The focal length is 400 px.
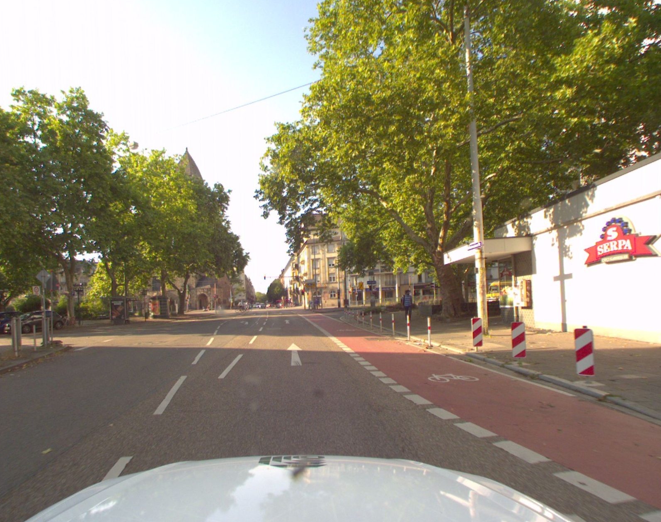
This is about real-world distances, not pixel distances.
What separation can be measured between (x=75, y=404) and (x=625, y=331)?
13.1 metres

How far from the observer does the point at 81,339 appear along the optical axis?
17.2 m

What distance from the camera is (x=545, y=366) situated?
8.49 metres

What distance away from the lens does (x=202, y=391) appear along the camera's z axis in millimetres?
6342

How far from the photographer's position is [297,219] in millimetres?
28490

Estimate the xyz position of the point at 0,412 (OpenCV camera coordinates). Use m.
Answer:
(-4.81, 2.16, 5.14)

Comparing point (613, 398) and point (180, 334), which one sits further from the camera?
point (180, 334)

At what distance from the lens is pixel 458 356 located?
10.2 metres

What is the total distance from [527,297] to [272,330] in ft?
36.6

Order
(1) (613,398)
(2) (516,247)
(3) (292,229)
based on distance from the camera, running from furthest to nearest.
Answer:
(3) (292,229) → (2) (516,247) → (1) (613,398)

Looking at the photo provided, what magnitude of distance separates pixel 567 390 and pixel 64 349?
1511 centimetres

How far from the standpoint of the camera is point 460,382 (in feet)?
23.7

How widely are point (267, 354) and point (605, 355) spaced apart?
7899mm

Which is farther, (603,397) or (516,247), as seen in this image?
(516,247)

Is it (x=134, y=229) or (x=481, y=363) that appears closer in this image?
(x=481, y=363)

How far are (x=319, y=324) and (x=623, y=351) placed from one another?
17.3 m

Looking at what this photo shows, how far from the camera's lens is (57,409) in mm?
5255

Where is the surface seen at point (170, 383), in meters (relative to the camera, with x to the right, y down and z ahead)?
(-2.98, 2.24, 6.93)

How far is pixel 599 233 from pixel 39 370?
15.7 metres

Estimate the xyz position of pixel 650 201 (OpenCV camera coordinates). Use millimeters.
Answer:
(7598, -1344, 10877)

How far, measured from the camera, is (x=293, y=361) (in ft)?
31.8

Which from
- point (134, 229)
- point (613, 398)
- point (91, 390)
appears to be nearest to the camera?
point (613, 398)

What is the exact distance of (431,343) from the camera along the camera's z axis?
1316 centimetres
